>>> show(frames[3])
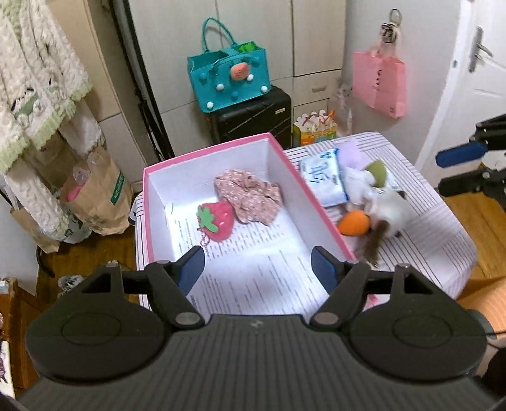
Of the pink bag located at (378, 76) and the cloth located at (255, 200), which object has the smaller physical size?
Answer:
The cloth.
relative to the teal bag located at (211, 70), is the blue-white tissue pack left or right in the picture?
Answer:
Right.
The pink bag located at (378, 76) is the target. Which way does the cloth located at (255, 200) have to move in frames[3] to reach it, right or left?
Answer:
Right.
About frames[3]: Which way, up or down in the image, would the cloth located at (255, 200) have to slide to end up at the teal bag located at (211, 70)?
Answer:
Up.
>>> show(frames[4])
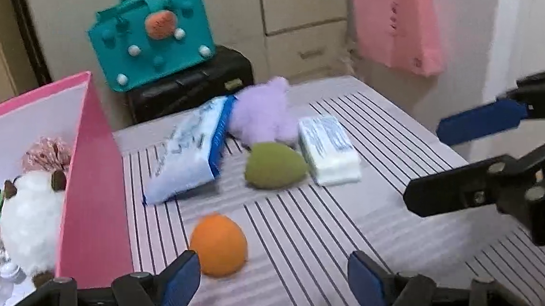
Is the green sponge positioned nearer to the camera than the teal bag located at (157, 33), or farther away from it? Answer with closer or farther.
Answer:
Closer.
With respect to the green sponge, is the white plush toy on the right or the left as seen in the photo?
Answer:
Left.
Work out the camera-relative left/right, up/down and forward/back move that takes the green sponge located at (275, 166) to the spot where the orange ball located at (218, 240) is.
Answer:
0.039 m to the left, 0.051 m down and 0.065 m back.
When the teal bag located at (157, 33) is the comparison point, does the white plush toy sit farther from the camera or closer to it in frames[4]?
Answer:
Closer.
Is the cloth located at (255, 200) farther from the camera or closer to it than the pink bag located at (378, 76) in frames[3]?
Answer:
Closer.
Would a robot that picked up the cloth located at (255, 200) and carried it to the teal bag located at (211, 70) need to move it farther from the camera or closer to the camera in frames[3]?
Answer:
Farther.
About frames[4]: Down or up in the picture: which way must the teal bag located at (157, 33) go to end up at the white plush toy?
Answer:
Down.
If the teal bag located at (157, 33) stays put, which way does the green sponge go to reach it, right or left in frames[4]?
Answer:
Left.
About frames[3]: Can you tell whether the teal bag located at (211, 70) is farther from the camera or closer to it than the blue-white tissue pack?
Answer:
Farther.
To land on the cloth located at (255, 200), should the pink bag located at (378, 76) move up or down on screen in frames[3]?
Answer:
Down.
